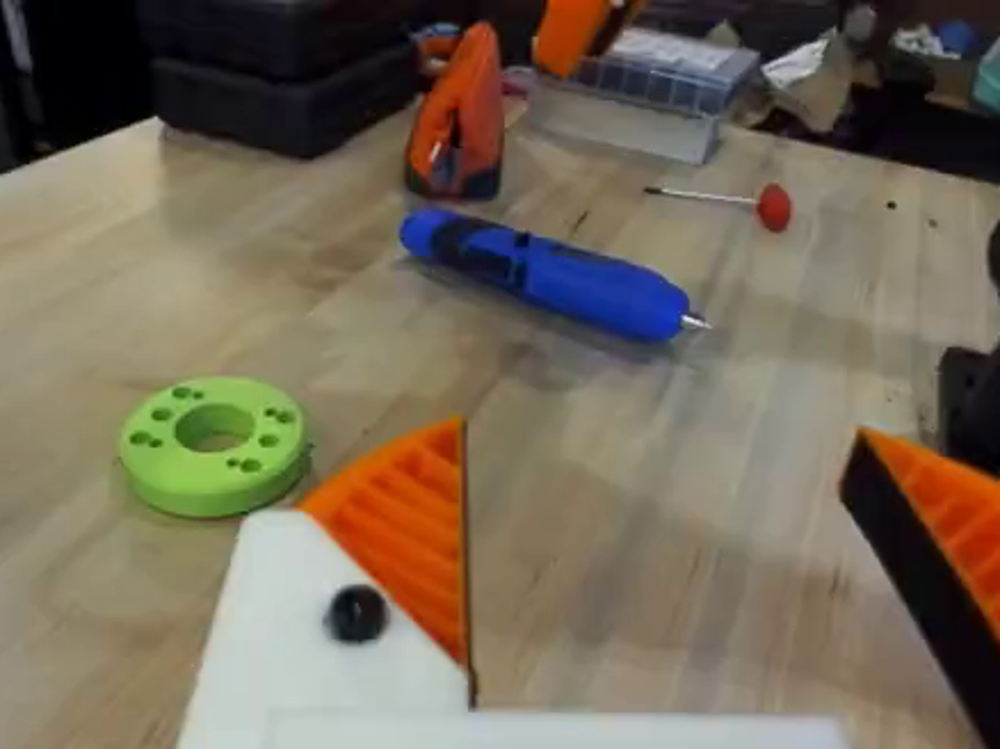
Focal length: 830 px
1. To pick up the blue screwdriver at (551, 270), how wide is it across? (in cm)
4.4 cm
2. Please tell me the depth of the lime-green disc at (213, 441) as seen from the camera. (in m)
0.424 m
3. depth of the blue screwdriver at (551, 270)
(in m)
0.533 m
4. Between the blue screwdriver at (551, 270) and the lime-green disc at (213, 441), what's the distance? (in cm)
23.9 cm
